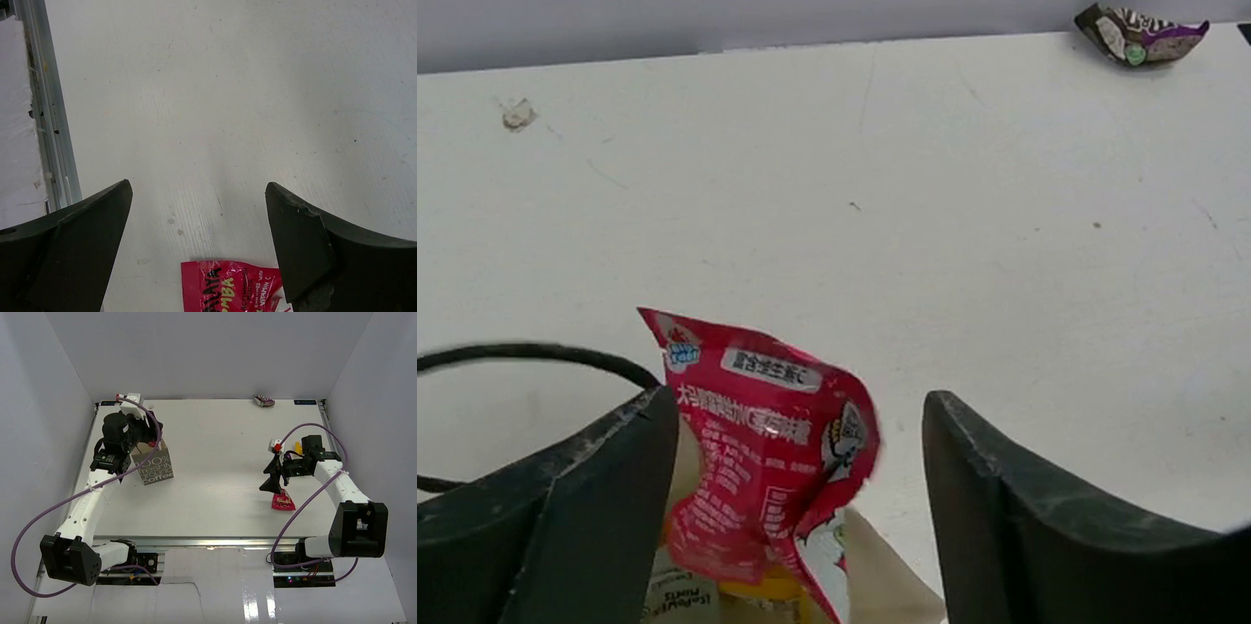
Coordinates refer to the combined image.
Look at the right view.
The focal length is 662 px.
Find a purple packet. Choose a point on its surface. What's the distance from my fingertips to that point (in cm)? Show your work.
Where the fingertips would meet: at (796, 404), depth: about 14.9 cm
Purple packet: at (1141, 36), depth: about 60.5 cm
Ahead = object depth - fingertip depth = 60.5 - 14.9 = 45.6 cm
Right of the fingertips: about 30.3 cm
Down from the fingertips: about -28.9 cm
Total distance = sqrt(ahead^2 + right^2 + down^2) = sqrt(45.6^2 + 30.3^2 + (-28.9)^2) = 61.9 cm
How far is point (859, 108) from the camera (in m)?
0.558
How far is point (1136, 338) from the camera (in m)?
0.505
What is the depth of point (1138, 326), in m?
0.509
